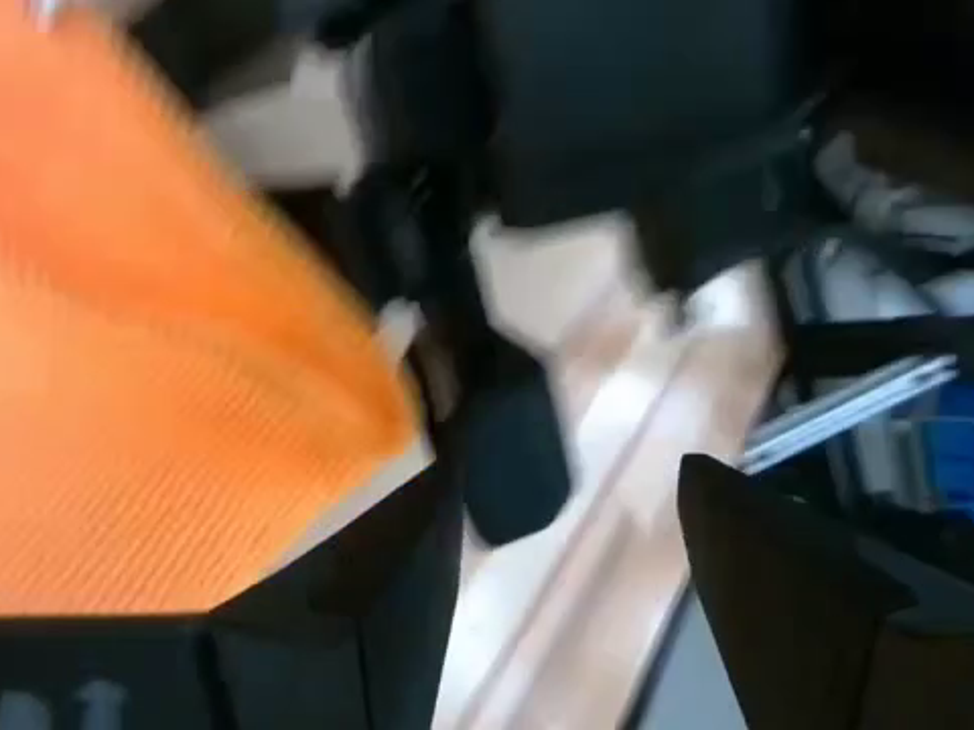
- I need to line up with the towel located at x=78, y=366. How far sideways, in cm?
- 9.3 centimetres to the left
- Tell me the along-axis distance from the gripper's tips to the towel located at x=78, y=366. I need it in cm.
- around 2.2 centimetres
